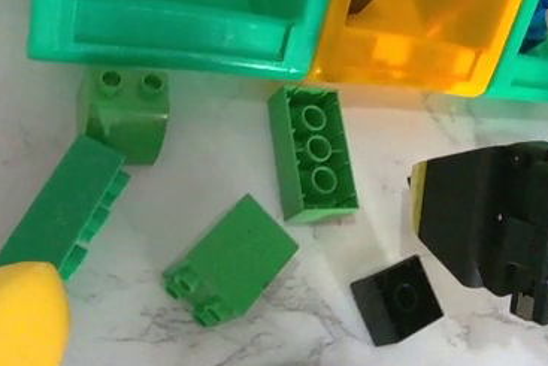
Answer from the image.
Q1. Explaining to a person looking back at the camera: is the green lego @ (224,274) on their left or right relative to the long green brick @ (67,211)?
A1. left

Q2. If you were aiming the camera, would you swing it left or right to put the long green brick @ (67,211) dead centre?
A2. left

